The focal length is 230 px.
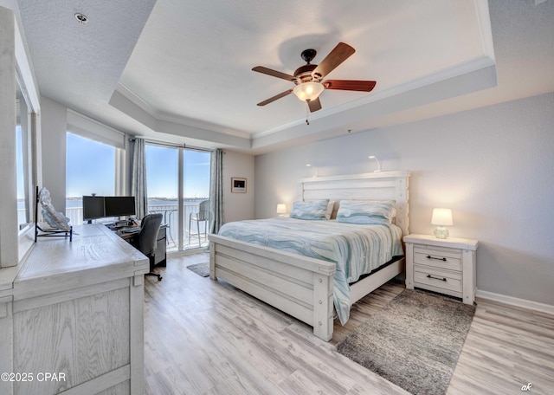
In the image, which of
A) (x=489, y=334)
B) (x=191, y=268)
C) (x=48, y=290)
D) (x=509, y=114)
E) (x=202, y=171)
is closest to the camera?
(x=48, y=290)

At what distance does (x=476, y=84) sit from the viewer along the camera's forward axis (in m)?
2.39

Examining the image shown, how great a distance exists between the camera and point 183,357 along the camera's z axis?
69.4 inches

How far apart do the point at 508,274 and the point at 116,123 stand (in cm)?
554

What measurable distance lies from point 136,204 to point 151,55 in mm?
2622

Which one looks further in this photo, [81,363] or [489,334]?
[489,334]

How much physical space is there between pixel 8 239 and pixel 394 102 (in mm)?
3635

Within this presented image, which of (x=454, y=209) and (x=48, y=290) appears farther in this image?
(x=454, y=209)

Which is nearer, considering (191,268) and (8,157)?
(8,157)

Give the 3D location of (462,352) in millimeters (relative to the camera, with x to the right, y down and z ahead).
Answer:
(1468, 1228, 1800)

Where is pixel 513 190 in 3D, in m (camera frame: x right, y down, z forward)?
(2.70, -0.08, 2.60)

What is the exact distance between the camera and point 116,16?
1.43m

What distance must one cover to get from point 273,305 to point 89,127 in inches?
136

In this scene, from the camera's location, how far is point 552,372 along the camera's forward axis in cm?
160

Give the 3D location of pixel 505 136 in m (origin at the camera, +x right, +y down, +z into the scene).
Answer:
(2.64, -0.71, 2.64)

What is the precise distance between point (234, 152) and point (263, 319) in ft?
13.4

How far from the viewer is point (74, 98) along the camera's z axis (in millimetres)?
2561

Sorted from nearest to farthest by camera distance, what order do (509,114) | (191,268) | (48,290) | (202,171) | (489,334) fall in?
(48,290), (489,334), (509,114), (191,268), (202,171)

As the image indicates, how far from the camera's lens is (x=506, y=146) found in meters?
2.63

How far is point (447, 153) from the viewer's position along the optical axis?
3039 mm

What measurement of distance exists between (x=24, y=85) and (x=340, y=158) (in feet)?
12.8

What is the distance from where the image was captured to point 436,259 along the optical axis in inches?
111

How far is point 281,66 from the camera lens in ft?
8.10
